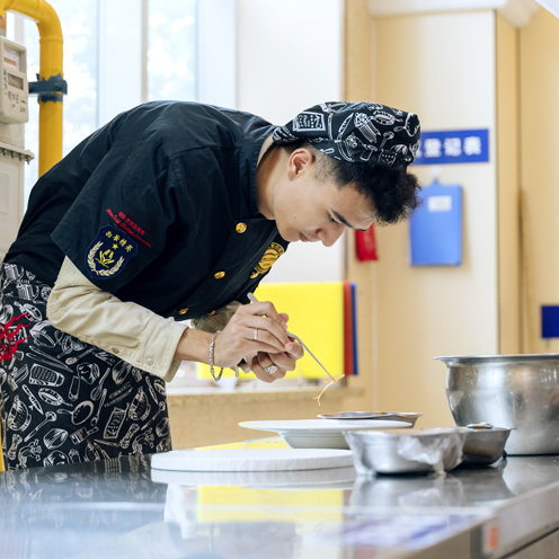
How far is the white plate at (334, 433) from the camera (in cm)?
143.1
